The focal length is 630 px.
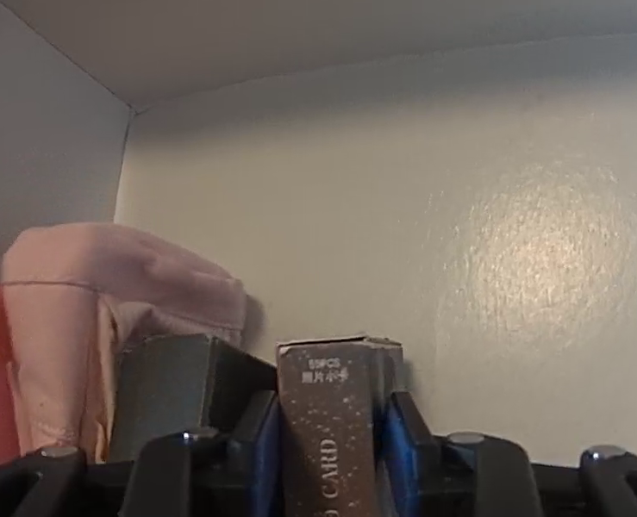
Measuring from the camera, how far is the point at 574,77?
218mm

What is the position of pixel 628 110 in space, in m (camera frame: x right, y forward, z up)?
(0.110, 0.208, 0.053)

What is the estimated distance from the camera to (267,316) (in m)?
0.235

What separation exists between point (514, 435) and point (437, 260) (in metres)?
0.065

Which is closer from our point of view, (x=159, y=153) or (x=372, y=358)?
(x=372, y=358)

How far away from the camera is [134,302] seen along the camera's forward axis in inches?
7.21

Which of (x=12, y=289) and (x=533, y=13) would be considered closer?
(x=12, y=289)

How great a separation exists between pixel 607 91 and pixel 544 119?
1.04 inches

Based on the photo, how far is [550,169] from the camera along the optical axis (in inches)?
8.39

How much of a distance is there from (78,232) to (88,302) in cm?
2.0

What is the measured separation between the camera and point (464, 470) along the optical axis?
10.0 cm

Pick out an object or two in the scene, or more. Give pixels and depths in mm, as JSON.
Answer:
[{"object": "pale pink fabric pouch", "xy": [84, 312], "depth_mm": 169}, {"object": "box floor", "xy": [602, 235], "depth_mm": 201}, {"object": "dark grey box", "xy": [170, 389], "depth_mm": 153}]

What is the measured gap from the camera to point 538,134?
218 millimetres

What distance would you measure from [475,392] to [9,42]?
0.208 meters

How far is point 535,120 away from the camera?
0.220m

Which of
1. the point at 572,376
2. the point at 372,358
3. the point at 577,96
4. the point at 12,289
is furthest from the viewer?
the point at 577,96

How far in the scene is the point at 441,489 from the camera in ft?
0.315

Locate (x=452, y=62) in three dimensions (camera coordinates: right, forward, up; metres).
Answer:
(0.051, 0.237, 0.075)
